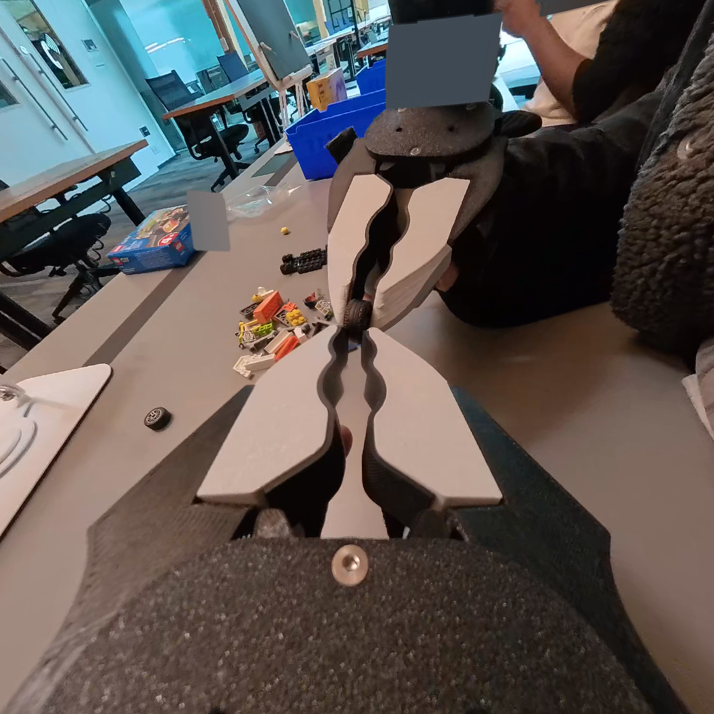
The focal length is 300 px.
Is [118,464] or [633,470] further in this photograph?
[118,464]

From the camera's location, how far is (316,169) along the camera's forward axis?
26.48 inches

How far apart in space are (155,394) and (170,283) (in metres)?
0.253

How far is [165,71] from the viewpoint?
467.7cm

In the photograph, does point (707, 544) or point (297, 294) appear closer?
point (707, 544)

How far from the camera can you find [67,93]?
3.837 m

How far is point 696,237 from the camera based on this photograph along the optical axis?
0.156 metres

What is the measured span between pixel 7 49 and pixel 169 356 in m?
5.827

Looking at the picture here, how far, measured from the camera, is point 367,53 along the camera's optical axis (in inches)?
79.99

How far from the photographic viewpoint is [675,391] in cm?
20.0

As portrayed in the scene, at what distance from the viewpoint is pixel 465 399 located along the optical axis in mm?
90

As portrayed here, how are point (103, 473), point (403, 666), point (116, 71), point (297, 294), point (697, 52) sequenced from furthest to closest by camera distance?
point (116, 71) → point (297, 294) → point (103, 473) → point (697, 52) → point (403, 666)

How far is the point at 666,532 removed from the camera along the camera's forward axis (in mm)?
156

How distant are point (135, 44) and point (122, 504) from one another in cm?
695.1

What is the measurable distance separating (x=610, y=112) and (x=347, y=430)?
75.7 cm

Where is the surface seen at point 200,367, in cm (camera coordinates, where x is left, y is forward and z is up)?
(17.3, 33.1, -1.1)

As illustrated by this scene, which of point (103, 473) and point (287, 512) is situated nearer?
point (287, 512)

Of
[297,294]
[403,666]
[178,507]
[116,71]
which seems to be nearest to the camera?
[403,666]

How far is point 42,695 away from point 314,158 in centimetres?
78.1

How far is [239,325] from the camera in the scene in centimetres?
35.6

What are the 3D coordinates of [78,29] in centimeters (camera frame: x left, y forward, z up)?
(367.5, 393.7, 429.6)

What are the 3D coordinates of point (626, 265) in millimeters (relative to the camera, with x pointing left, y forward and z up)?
(-168, 191, 57)
